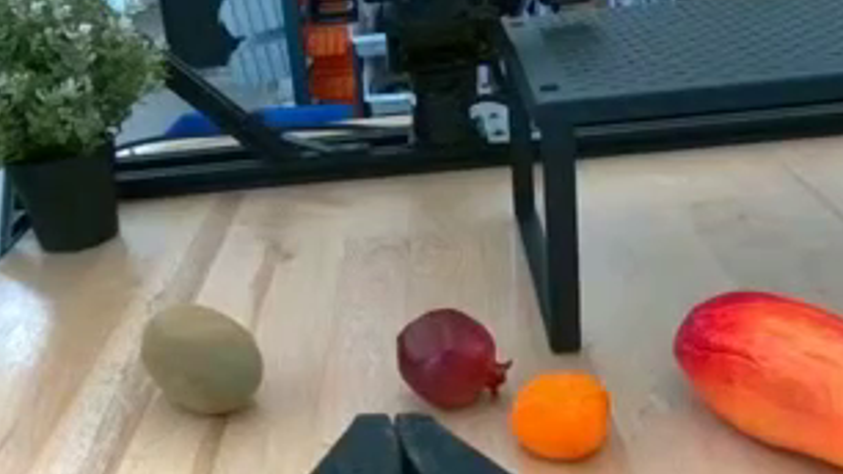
If the photo were cut vertically halfway between the brown-green oval fruit at column 196, row 348 and the elongated red-orange fruit at column 803, row 378, would the brown-green oval fruit at column 196, row 348 be on the left or right piece?
A: left
B: right
A
After rotating this photo by 180 degrees, is the brown-green oval fruit at column 196, row 348 to the left or right of the elongated red-orange fruit at column 803, row 378?
A: left
B: right
B
